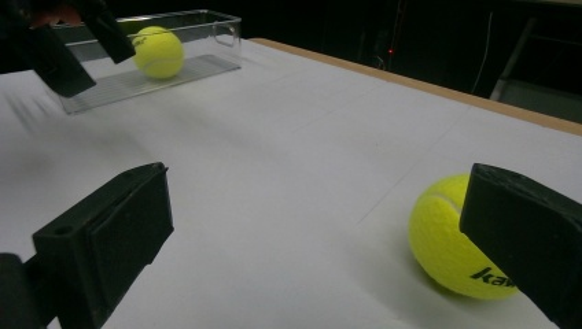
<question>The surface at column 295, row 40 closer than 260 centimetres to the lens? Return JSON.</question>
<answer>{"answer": true}</answer>
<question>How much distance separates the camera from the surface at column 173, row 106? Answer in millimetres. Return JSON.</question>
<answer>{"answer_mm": 354}</answer>
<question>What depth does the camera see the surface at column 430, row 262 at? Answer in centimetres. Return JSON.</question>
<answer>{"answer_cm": 15.3}</answer>
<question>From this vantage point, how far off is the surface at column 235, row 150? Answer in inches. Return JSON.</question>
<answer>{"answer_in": 11.1}</answer>
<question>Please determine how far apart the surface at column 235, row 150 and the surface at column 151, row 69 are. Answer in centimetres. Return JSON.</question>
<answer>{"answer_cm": 18.4}</answer>
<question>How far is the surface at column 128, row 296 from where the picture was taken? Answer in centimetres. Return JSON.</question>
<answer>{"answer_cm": 16.1}</answer>
